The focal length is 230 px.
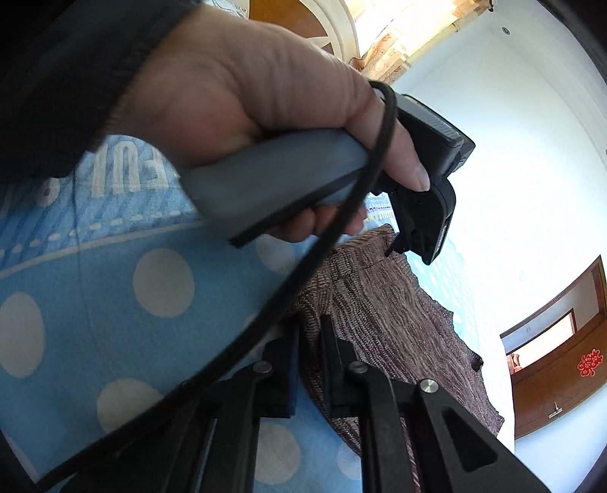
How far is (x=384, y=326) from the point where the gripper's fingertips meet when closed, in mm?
72

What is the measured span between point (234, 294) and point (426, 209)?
0.413 feet

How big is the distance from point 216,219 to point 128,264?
0.150 ft

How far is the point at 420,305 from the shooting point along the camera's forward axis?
241 mm

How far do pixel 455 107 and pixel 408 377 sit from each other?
8.003 feet

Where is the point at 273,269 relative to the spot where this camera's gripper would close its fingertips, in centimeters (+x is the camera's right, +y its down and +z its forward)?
(-1.9, -3.2, 0.1)

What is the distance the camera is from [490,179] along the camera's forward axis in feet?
4.956

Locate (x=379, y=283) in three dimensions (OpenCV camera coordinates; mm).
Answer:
(65, 20, 200)

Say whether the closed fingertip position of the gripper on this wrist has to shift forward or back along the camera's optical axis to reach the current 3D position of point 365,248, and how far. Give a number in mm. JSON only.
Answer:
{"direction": "forward", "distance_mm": 81}

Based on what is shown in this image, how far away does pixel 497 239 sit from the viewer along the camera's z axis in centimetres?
158.7

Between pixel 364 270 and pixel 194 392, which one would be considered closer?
pixel 194 392

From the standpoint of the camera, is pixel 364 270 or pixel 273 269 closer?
pixel 273 269

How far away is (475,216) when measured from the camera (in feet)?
5.477

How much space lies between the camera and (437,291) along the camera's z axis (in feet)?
1.186

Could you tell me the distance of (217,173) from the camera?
2.82 inches

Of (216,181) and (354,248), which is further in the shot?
(354,248)

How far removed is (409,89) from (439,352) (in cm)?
240.9

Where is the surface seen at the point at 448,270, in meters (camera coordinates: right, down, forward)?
(0.377, 0.026, 0.536)

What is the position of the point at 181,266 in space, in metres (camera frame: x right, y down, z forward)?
(-0.054, 0.002, 0.092)

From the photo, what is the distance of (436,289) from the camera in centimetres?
36.4

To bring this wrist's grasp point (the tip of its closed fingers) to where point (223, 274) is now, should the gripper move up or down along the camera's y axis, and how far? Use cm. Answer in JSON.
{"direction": "up", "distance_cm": 3.0}

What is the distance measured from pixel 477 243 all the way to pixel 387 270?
2.103 m

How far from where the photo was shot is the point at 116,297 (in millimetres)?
65

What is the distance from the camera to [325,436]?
89 mm

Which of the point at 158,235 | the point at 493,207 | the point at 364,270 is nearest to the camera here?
the point at 158,235

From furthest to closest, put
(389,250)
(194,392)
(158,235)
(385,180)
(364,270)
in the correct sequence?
1. (389,250)
2. (364,270)
3. (385,180)
4. (158,235)
5. (194,392)
